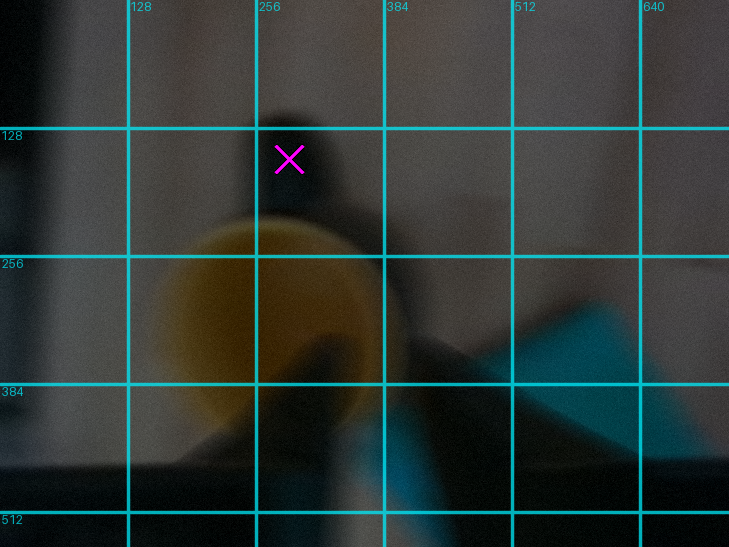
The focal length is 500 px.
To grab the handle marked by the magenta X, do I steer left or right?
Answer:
Left
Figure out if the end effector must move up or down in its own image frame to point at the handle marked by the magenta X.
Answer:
Up
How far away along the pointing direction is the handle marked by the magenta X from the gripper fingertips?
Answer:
10.8 cm
